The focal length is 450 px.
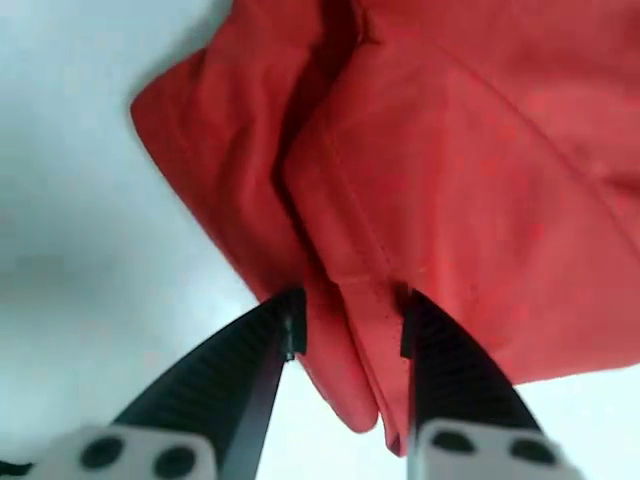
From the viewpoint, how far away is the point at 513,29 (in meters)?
0.130

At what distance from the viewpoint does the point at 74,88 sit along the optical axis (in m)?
0.127

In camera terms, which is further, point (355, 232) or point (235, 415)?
point (355, 232)

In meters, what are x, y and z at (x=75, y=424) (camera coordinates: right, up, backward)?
(-0.082, -0.066, -0.157)

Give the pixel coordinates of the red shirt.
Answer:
(450, 200)

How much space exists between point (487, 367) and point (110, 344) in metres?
0.117

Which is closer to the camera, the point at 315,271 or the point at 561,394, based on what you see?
the point at 315,271

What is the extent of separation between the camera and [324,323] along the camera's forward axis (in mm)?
143

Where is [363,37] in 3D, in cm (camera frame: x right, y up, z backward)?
(1.3, 5.3, -12.3)

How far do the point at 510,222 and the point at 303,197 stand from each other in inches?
2.61

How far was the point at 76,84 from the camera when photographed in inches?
5.01

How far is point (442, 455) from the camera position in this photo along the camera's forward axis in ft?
0.234

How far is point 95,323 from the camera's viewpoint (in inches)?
5.81

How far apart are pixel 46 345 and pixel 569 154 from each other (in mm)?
176

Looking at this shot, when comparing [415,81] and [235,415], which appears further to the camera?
[415,81]

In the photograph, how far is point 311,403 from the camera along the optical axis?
165 mm

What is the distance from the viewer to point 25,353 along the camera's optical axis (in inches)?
5.82

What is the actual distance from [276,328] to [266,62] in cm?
7.2
